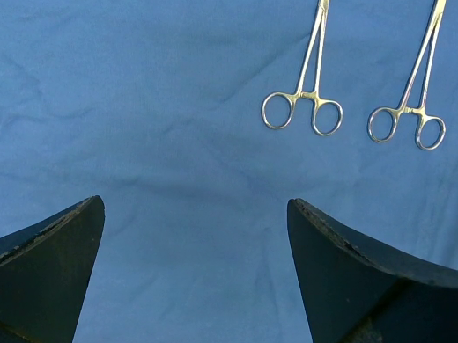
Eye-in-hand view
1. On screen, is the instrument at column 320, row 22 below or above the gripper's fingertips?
Above
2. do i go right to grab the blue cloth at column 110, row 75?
No
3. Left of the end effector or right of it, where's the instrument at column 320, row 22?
Right
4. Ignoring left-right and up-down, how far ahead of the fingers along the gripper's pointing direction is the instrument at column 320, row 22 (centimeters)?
18.6 centimeters
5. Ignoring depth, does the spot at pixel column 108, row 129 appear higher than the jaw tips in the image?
Yes
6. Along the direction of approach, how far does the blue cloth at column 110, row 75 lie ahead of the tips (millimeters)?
137 millimeters
